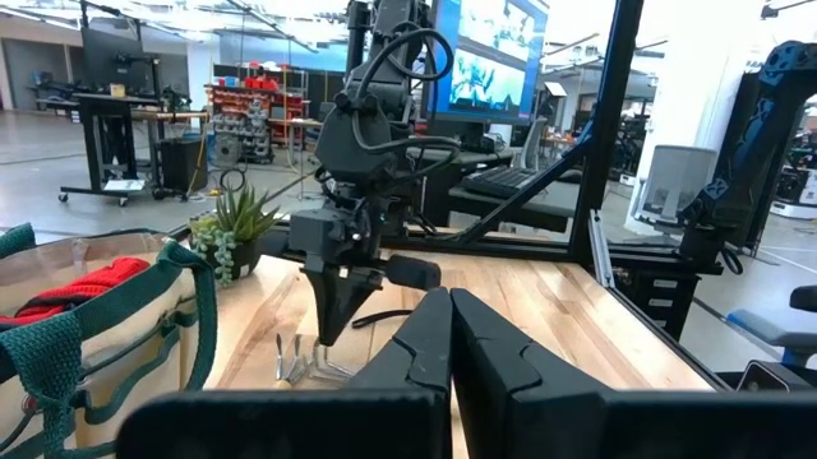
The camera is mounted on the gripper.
On which side, left or right, of the fingers is the green bag handle at pixel <41, 344>?
It's left for the green bag handle at pixel <41, 344>.
how far till the fingertips are even with the green bag handle at pixel <41, 344>
About 4 cm.
